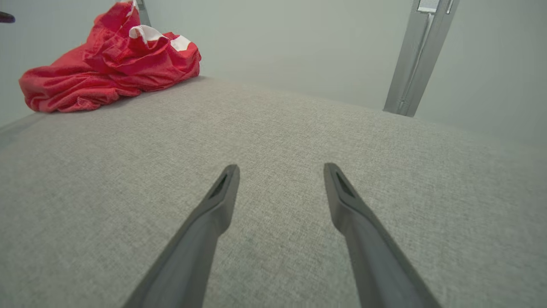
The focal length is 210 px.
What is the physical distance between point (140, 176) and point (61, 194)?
0.202 ft

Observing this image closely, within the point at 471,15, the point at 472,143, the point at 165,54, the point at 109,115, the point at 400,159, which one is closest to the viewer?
the point at 400,159

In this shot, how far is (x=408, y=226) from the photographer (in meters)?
0.13

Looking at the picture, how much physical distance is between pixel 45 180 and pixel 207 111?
6.55 inches

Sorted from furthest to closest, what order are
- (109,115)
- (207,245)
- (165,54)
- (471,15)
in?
1. (471,15)
2. (165,54)
3. (109,115)
4. (207,245)

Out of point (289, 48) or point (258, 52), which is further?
point (258, 52)

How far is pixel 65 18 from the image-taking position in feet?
2.02

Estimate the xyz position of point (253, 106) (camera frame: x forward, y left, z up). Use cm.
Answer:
(27.9, 2.5, 6.2)

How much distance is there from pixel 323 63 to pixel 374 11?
163 millimetres

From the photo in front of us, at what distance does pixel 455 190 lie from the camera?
0.489ft

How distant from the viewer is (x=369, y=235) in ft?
0.22

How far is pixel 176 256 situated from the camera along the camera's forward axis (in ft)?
0.20

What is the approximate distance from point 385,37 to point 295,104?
0.35 m

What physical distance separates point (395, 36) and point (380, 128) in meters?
0.36

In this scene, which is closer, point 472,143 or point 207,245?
point 207,245

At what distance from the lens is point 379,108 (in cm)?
55.4

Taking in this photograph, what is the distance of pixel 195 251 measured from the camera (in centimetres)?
6.4

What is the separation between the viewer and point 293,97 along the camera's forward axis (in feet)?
1.01

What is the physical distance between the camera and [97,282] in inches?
4.27

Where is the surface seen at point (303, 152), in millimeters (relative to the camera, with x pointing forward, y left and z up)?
(190, -27, 1)

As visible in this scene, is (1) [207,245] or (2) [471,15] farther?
(2) [471,15]

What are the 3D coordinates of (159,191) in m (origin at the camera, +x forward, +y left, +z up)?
(0.157, 0.085, -0.029)

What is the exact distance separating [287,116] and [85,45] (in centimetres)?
30.8
